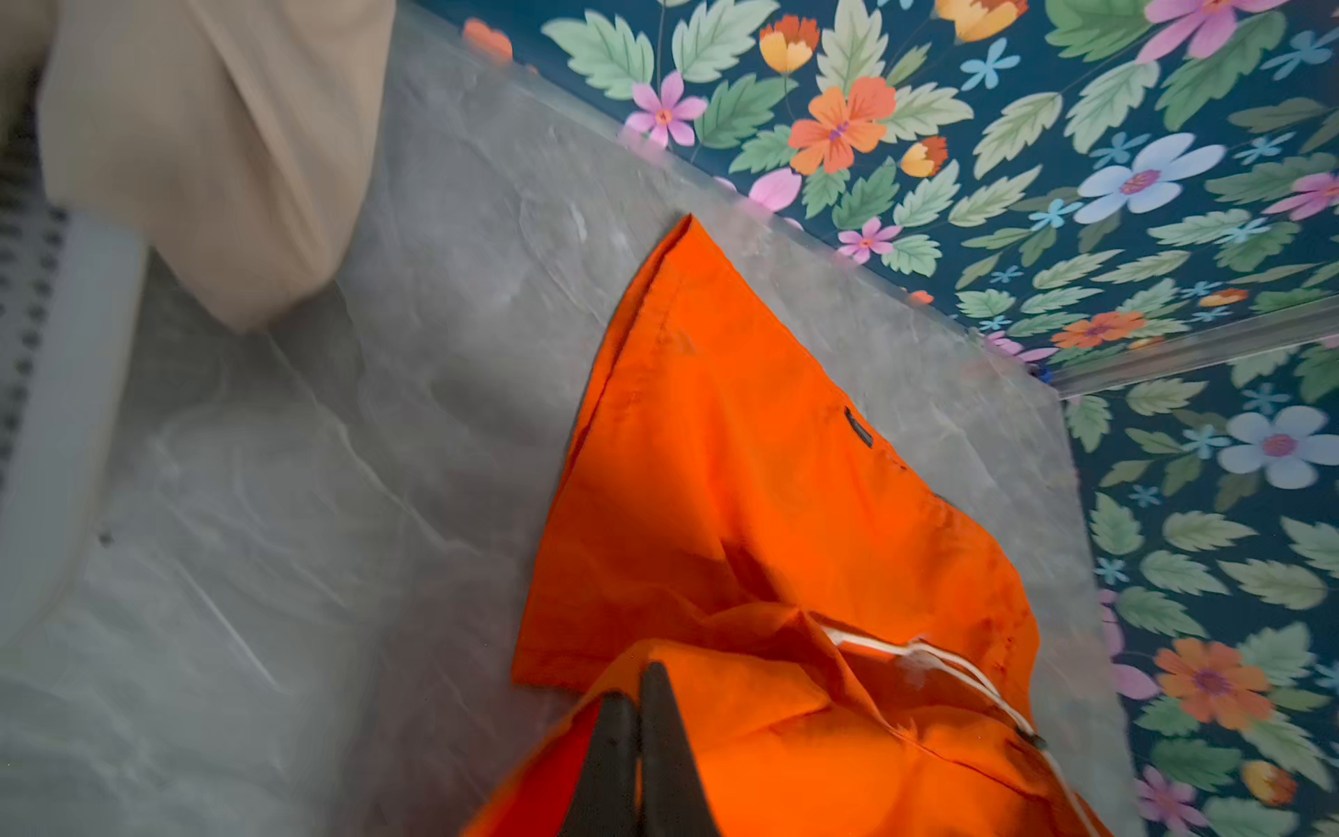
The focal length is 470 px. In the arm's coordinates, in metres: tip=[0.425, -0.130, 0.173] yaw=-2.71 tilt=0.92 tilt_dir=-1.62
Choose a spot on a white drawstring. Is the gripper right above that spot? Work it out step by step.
White drawstring: pixel (936, 658)
Going straight down, the gripper lands at: (462, 636)
Error right in the picture ≈ 0.362 m
Error up in the picture ≈ -0.032 m
Picture right, in the arm's axes = (cos(yaw), sin(yaw)) = (cos(-2.71), sin(-2.71)) = (-0.908, -0.418)
Picture up, in the arm's axes = (-sin(yaw), cos(yaw)) = (0.418, -0.908)
Move = error right * picture right + error up * picture up = 0.362 * (-0.908, -0.418) + (-0.032) * (0.418, -0.908) = (-0.342, -0.122) m
Goal = tip + move = (0.425, -0.130) + (-0.342, -0.122) = (0.083, -0.252) m
Distance to move = sqrt((-0.342)^2 + (-0.122)^2) = 0.363 m
Lined up (within 0.02 m)? 0.363 >= 0.02, so no
